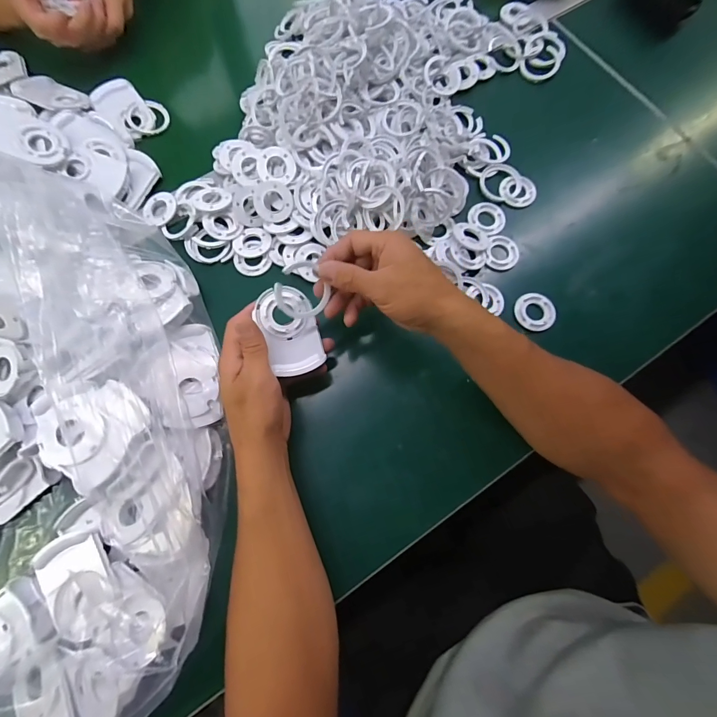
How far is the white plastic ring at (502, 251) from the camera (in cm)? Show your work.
Endpoints: (500, 235), (500, 271)
Actual size ~ 4.3 cm
Size in the image = 271 - 235 = 36 px
Focal length ~ 370 px
Depth = focal length * actual size / size in the image = 370 * 4.3 / 36 = 44.2 cm
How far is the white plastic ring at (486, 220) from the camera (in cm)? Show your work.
Endpoints: (467, 218), (505, 218)
Actual size ~ 4.6 cm
Size in the image = 505 - 467 = 38 px
Depth = focal length * actual size / size in the image = 370 * 4.6 / 38 = 44.8 cm
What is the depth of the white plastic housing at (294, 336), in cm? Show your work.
Endpoints: (290, 286), (290, 377)
Actual size ~ 8.8 cm
Size in the image = 377 - 286 = 91 px
Depth = focal length * actual size / size in the image = 370 * 8.8 / 91 = 35.8 cm
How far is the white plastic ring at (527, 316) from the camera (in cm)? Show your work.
Endpoints: (513, 312), (556, 312)
Actual size ~ 4.8 cm
Size in the image = 556 - 513 = 43 px
Depth = focal length * actual size / size in the image = 370 * 4.8 / 43 = 41.3 cm
